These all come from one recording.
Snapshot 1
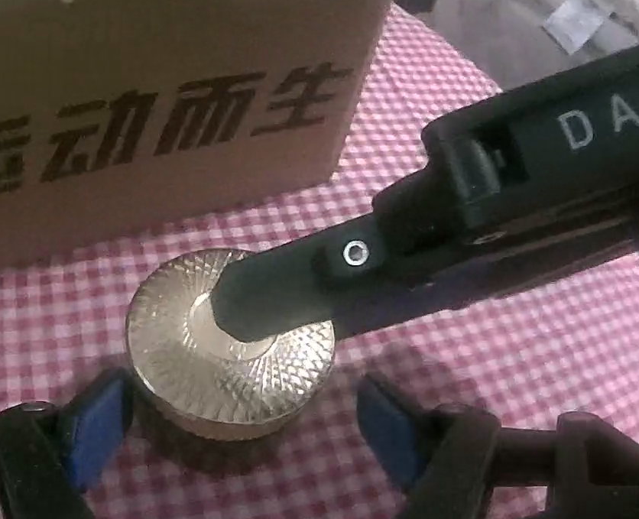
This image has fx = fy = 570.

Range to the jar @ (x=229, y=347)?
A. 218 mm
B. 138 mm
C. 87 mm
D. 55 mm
B
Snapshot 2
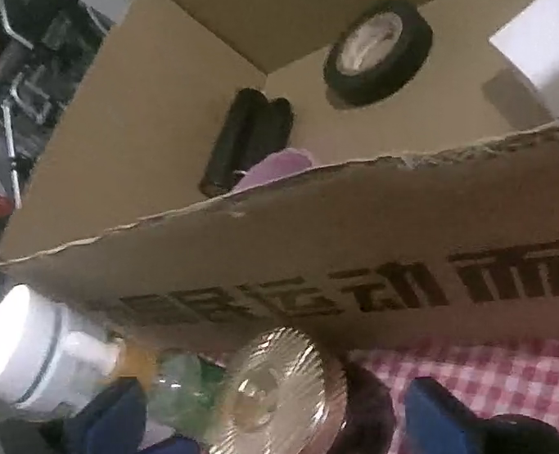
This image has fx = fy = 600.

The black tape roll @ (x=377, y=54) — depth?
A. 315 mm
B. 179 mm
A
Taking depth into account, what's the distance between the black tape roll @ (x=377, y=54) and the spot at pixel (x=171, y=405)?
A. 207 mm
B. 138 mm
A
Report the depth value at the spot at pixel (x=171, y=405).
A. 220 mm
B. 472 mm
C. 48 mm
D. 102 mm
A
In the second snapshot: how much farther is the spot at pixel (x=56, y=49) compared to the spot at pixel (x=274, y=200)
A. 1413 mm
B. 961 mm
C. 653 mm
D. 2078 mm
A
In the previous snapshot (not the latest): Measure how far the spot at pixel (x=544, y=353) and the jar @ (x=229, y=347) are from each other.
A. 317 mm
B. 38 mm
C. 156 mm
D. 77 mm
C
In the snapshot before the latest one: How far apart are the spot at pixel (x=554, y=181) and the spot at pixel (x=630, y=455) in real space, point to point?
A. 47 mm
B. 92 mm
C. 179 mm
A
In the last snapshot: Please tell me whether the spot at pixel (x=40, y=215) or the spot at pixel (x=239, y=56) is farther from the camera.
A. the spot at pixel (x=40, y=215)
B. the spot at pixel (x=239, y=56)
B
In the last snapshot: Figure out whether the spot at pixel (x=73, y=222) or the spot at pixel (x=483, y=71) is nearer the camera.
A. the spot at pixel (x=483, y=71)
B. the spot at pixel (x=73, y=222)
A
